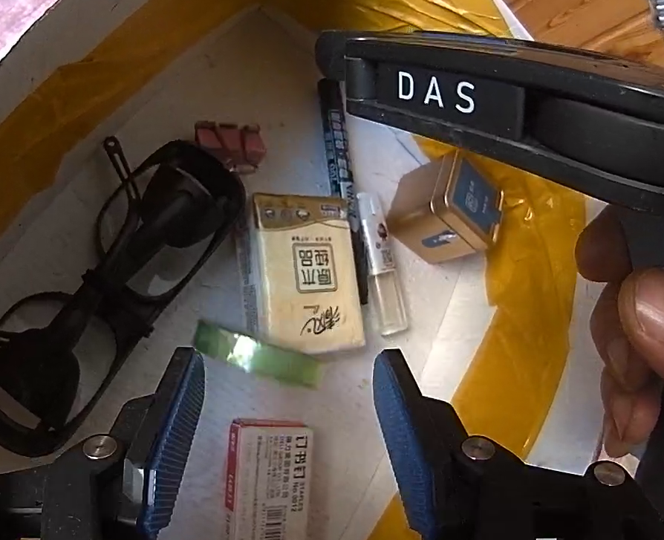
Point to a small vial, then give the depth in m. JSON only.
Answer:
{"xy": [385, 277], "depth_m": 0.257}

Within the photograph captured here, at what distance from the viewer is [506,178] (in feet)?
0.903

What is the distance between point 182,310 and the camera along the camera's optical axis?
0.195 m

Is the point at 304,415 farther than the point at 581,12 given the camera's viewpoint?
No

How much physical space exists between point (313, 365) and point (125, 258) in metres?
0.102

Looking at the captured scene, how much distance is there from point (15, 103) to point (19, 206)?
6.1 cm

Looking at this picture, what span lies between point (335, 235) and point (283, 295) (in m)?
0.042

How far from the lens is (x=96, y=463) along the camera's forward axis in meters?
0.070

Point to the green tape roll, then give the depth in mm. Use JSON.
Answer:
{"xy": [258, 351], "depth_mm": 199}

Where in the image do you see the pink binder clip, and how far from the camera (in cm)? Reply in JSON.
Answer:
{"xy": [230, 143], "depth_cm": 21.5}

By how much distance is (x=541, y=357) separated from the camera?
0.694 feet

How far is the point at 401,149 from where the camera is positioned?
0.292 meters

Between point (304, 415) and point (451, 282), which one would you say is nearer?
point (304, 415)

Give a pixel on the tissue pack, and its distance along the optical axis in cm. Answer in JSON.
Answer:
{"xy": [303, 284], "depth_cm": 20.2}

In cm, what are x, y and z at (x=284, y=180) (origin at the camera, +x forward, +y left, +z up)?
(23.8, 2.5, 4.7)

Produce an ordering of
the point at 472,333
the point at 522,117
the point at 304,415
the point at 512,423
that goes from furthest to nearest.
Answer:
the point at 472,333, the point at 304,415, the point at 512,423, the point at 522,117

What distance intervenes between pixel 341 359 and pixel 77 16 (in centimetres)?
19.9

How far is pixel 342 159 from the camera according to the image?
9.74 inches

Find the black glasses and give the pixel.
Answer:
(99, 299)

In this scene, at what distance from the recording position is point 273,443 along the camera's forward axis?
193 millimetres

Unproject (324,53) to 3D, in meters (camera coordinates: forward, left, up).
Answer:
(0.156, 0.002, 0.080)

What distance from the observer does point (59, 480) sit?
63 millimetres
